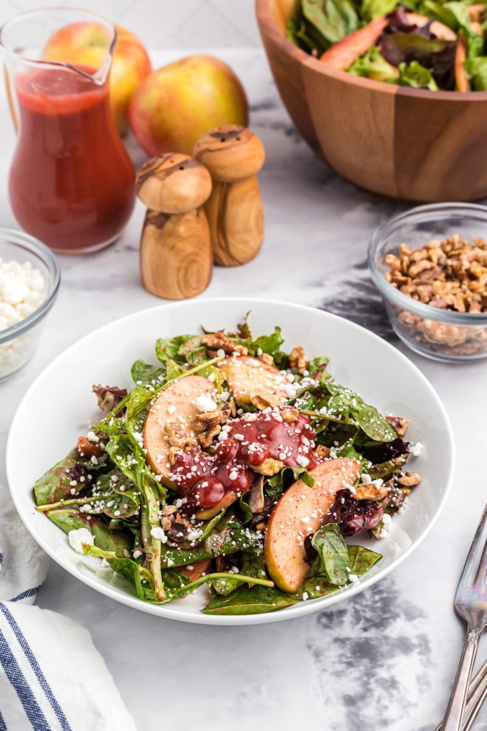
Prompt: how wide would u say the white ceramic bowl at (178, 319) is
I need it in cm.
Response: ~23.1 cm

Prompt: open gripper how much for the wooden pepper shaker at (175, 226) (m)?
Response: ~0.038 m

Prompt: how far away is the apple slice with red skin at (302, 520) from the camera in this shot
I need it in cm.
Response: ~50.0 cm

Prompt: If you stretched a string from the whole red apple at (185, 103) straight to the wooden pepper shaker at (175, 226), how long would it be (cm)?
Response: ~13.1 cm

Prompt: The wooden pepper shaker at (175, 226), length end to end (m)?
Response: ~0.085 m

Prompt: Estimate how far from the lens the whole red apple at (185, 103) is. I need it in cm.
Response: ~72.7 cm

